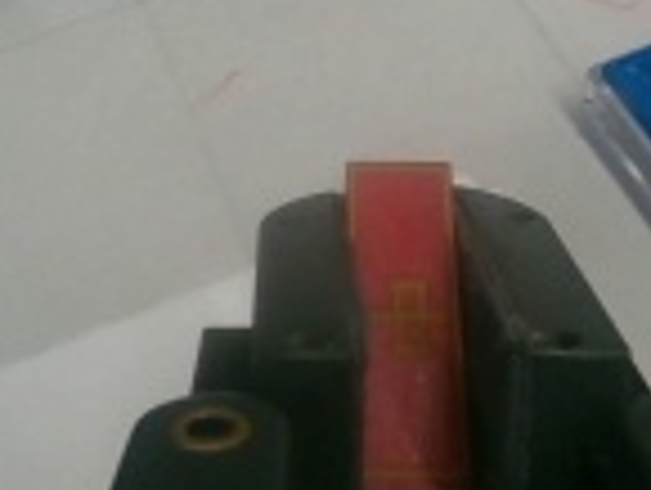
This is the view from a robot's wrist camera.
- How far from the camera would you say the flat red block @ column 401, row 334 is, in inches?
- 3.7 inches
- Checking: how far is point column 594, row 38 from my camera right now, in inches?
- 9.8 inches
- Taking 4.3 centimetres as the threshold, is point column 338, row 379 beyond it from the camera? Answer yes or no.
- yes
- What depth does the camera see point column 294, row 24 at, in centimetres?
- 26.1 centimetres
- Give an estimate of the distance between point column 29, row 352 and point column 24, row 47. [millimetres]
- 94 millimetres
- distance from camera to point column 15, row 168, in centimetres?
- 24.5 centimetres
